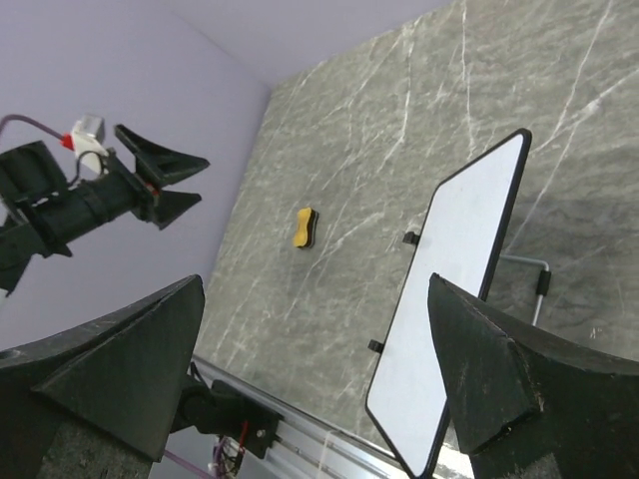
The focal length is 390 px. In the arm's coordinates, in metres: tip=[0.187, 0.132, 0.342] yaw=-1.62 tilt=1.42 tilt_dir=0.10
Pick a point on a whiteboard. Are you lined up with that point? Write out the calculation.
Whiteboard: at (461, 236)
Where the gripper would land if it went straight down: (574, 378)
Gap right in the image ≈ -0.032 m
Gap up in the image ≈ 0.117 m
Image right, in the arm's axes = (cos(yaw), sin(yaw)) = (cos(-1.62), sin(-1.62)) = (-0.049, -0.999)
Image up, in the arm's axes = (-sin(yaw), cos(yaw)) = (0.999, -0.049)
Move = gap right · image right + gap up · image up = -0.032 · (-0.049, -0.999) + 0.117 · (0.999, -0.049) = (0.118, 0.026) m
New position = tip + move = (0.187, 0.132) + (0.118, 0.026) = (0.305, 0.158) m
Length of the move = √(0.118² + 0.026²) = 0.121 m
Lined up (within 0.02 m)? 0.121 ≥ 0.02, so no
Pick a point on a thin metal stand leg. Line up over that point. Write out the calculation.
Thin metal stand leg: at (539, 273)
Where the gripper would land if it went straight down: (574, 378)
Gap right in the image ≈ -0.005 m
Gap up in the image ≈ 0.108 m
Image right, in the arm's axes = (cos(yaw), sin(yaw)) = (cos(-1.62), sin(-1.62)) = (-0.049, -0.999)
Image up, in the arm's axes = (-sin(yaw), cos(yaw)) = (0.999, -0.049)
Move = gap right · image right + gap up · image up = -0.005 · (-0.049, -0.999) + 0.108 · (0.999, -0.049) = (0.108, 0.000) m
New position = tip + move = (0.187, 0.132) + (0.108, 0.000) = (0.295, 0.132) m
Length of the move = √(0.108² + 0.000²) = 0.108 m
Lined up before the move (within 0.02 m)? 0.108 ≥ 0.02, so no
